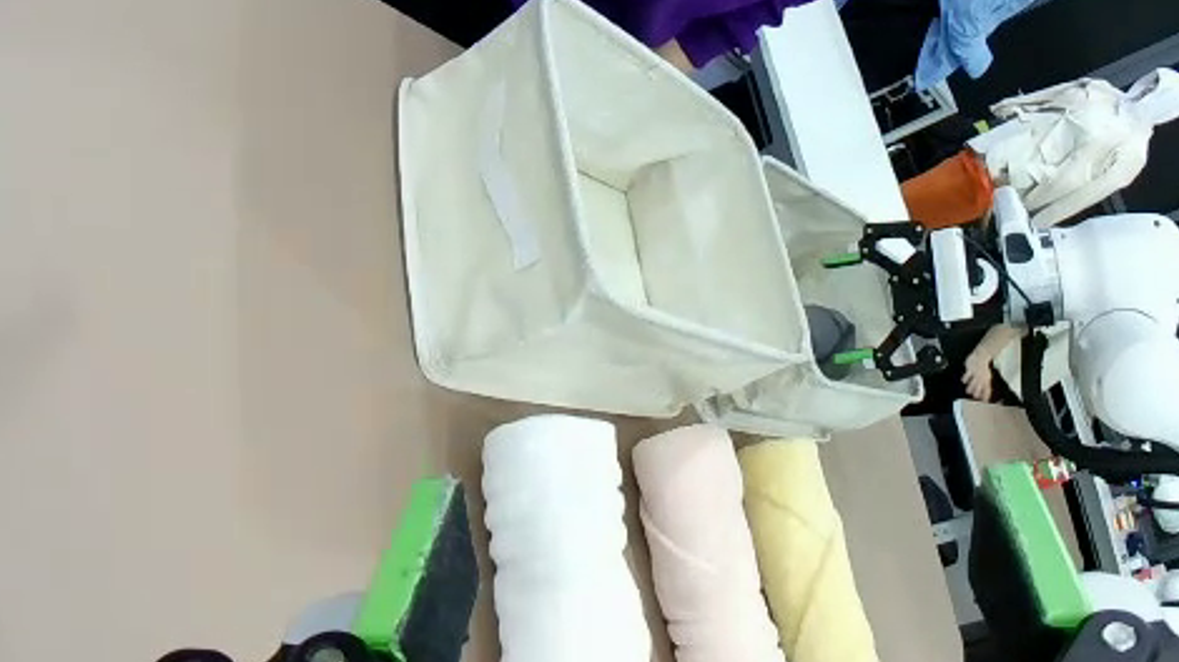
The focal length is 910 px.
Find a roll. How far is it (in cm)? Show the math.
Position in the image: (698, 535)
Edge pixels: (656, 591), (756, 567)
Apparent size = √((756 - 656)² + (591 - 567)²) = 103 px
Actual size ≈ 7.2 cm
Distance = focal length × actual size / apparent size = 910 × 7.2 / 103 = 63.6 cm
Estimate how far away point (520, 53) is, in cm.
53.7
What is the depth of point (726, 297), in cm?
73.6
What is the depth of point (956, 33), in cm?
211.6
